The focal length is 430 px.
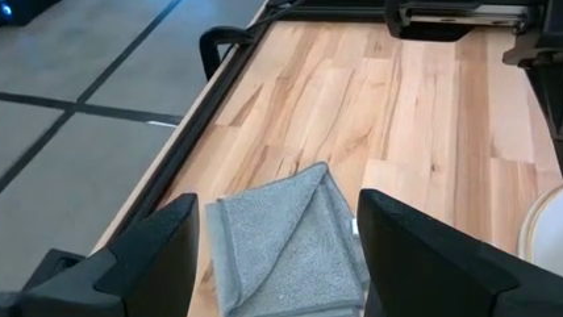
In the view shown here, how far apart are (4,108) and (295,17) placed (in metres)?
2.071

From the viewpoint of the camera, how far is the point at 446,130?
0.551 metres

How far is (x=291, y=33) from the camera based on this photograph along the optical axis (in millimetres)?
762

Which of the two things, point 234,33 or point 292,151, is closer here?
point 292,151

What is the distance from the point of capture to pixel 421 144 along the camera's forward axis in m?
0.540

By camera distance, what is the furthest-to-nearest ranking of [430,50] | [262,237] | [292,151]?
[430,50] → [292,151] → [262,237]

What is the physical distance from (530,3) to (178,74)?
2.190 meters

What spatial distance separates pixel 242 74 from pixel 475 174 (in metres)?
0.372

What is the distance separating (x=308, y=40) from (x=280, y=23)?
8.7 cm

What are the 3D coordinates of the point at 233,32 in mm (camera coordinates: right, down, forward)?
(-82, -214, 709)

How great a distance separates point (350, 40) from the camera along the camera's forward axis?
72.4 cm

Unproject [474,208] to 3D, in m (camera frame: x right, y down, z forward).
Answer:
(0.198, 0.051, 0.468)

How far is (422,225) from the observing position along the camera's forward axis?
0.087 meters

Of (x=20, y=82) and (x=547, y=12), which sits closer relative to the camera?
(x=547, y=12)

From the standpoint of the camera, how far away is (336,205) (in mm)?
472

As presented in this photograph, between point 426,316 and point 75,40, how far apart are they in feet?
9.914

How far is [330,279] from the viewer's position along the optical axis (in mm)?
413

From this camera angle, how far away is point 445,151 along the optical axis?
52.7cm

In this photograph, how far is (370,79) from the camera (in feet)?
2.106

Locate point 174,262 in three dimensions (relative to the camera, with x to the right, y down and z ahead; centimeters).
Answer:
(-2.0, 2.0, 8.0)

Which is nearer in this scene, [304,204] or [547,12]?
[547,12]

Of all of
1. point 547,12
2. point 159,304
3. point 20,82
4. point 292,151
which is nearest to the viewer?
point 159,304

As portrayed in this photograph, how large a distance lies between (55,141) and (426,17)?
208.7 cm
